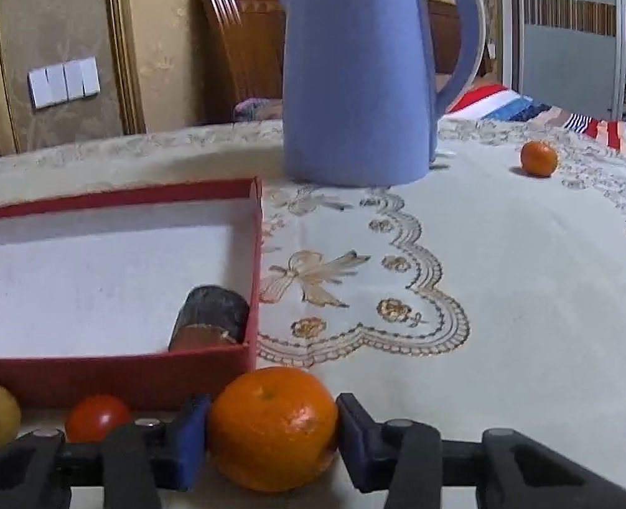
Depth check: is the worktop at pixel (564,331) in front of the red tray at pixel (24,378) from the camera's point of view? no
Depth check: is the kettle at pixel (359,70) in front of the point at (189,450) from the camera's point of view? no
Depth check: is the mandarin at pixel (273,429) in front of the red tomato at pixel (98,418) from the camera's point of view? yes
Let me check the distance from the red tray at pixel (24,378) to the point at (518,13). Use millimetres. 3804 millimetres
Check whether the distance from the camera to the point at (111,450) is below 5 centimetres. no
